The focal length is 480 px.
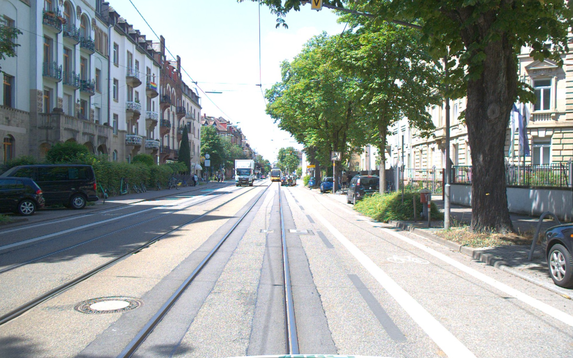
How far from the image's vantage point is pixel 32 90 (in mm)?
32434

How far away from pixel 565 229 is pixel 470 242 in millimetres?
3614

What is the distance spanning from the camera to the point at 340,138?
4171 cm

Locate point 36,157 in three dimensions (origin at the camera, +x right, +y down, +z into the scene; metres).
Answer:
(-17.37, -1.22, 32.83)

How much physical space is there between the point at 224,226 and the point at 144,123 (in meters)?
48.7

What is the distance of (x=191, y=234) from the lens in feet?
40.9

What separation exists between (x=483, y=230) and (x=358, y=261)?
403cm

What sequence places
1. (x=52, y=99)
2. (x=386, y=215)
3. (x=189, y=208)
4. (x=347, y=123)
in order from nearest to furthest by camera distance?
(x=386, y=215), (x=189, y=208), (x=52, y=99), (x=347, y=123)

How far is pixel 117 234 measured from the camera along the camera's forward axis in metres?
12.5

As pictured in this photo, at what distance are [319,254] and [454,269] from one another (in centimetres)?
254

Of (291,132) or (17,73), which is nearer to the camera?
(17,73)

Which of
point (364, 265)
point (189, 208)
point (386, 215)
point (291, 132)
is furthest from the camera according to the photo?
point (291, 132)

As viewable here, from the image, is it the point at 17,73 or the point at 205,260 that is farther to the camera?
the point at 17,73

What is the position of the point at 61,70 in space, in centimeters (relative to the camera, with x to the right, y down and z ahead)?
(-1746, -766, 3669)

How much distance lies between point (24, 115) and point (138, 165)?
882cm

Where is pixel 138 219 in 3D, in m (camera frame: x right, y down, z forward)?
(-5.29, 1.44, 16.64)

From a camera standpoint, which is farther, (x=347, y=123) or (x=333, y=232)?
(x=347, y=123)

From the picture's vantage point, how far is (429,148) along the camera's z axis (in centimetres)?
4780

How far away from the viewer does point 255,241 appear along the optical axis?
11.4m

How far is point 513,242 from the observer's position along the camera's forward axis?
33.9 feet

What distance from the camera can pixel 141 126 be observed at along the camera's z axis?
59633 millimetres

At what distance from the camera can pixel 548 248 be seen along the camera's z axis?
766 cm

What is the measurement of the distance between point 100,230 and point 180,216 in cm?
466
